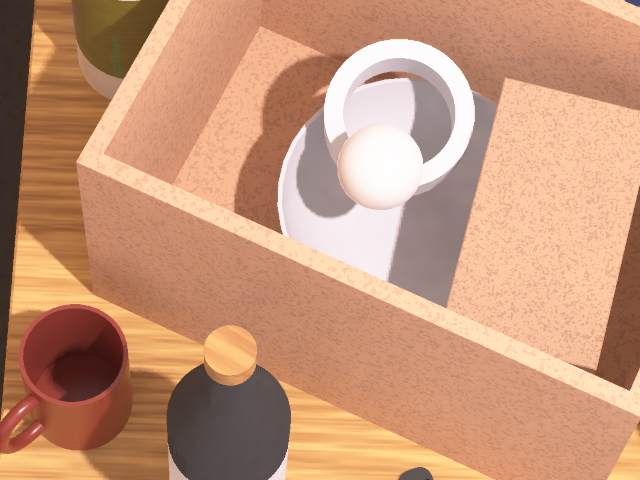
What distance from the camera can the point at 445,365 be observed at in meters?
1.395

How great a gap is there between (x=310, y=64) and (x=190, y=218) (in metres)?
0.315

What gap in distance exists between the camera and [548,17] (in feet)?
4.836

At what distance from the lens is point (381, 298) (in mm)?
1349

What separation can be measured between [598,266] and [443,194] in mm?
197

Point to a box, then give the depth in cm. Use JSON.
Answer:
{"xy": [550, 221], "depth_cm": 143.0}

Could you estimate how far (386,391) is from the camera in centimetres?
148.2

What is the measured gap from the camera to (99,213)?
143.5cm

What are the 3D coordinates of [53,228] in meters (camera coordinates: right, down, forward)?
(-0.192, -0.008, 1.597)

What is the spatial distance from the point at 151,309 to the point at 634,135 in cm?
35.8

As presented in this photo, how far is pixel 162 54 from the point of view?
1415mm

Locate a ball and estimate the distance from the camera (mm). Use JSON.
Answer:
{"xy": [380, 167], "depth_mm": 1431}

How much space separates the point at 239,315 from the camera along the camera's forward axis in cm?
148.2

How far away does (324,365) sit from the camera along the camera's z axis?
1492mm

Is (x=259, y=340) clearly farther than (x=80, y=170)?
Yes

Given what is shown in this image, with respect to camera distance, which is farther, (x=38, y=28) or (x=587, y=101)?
(x=38, y=28)

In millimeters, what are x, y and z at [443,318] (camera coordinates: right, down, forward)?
(75, 48, 1346)

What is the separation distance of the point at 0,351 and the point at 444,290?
2.585ft

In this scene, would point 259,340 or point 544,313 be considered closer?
point 544,313
